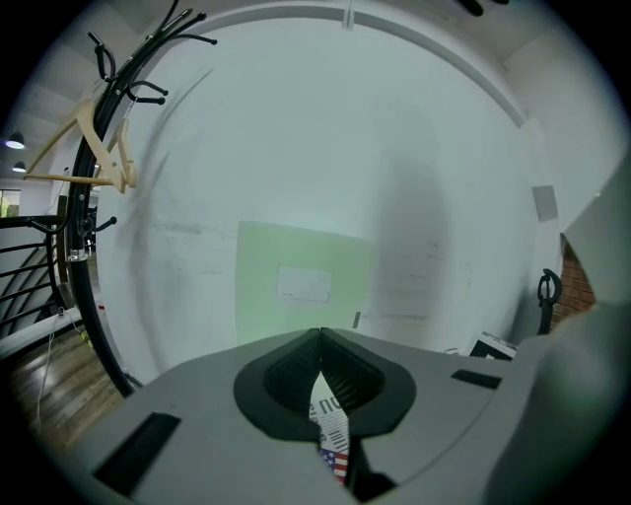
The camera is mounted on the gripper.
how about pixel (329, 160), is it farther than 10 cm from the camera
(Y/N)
Y.
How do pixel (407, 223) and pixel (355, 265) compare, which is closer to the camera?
Pixel (355, 265).
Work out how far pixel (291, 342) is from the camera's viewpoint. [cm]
8.4 cm.
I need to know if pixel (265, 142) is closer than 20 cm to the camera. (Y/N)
N.
